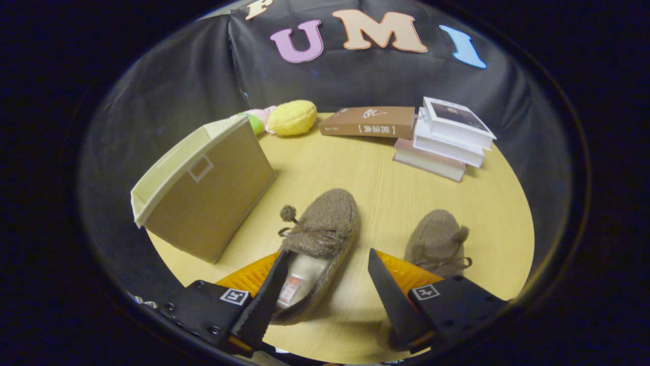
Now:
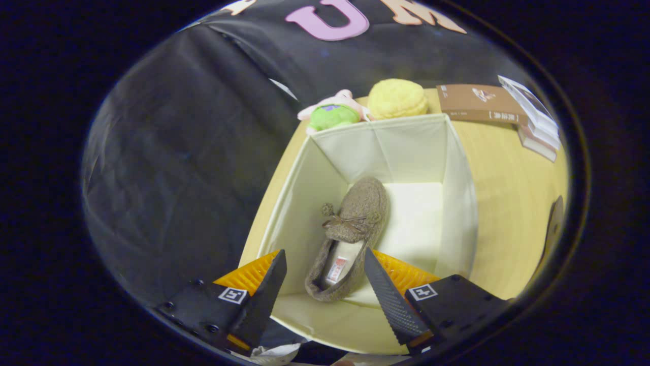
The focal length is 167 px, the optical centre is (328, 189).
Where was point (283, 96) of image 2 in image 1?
[239, 100]
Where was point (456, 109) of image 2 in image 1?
[329, 124]
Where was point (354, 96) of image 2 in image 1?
hidden
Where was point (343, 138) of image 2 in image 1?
[211, 129]
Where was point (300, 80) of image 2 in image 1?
[256, 91]
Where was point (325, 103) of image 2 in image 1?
[245, 112]
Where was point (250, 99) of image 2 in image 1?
[213, 97]
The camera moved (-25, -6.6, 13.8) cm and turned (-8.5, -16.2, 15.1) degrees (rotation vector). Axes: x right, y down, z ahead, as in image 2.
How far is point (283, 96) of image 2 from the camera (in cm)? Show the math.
Same point in image 1: (239, 100)
Lens distortion: too large to triangulate
Depth by eye ≈ 69.1 cm
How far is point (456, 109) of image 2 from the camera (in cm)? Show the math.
Same point in image 1: (329, 124)
Lens distortion: too large to triangulate
Depth by eye ≈ 26.4 cm
